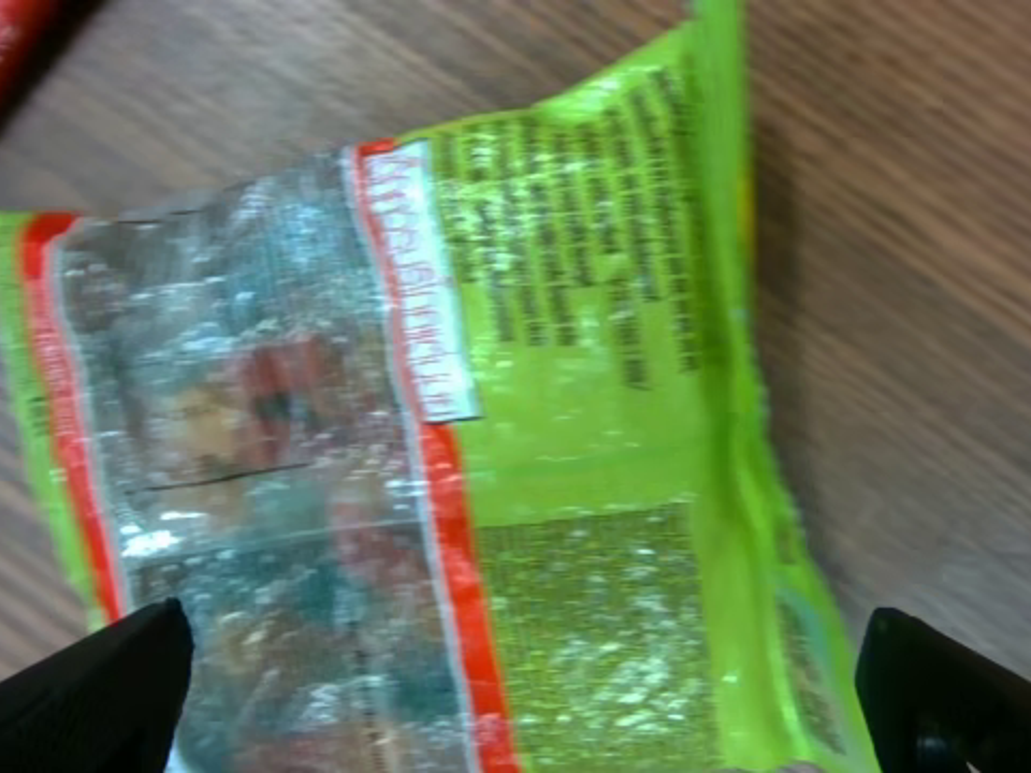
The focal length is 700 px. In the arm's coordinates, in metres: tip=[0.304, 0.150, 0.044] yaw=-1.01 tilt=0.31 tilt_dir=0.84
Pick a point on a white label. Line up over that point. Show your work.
White label: at (417, 280)
Going straight down, the gripper lands at: (539, 550)
Offset right in the picture ≈ -0.021 m
Offset up in the picture ≈ 0.049 m
Picture right, in the arm's axes = (cos(yaw), sin(yaw)) = (cos(-1.01), sin(-1.01)) = (0.532, -0.847)
Picture up, in the arm's axes = (-sin(yaw), cos(yaw)) = (0.847, 0.532)
Move = offset right × picture right + offset up × picture up = -0.021 × (0.532, -0.847) + 0.049 × (0.847, 0.532) = (0.030, 0.044) m
New position = tip + move = (0.304, 0.150) + (0.030, 0.044) = (0.334, 0.194) m
Distance to move = √(0.030² + 0.044²) = 0.053 m
Already lined up (within 0.02 m)? 0.053 ≥ 0.02, so no
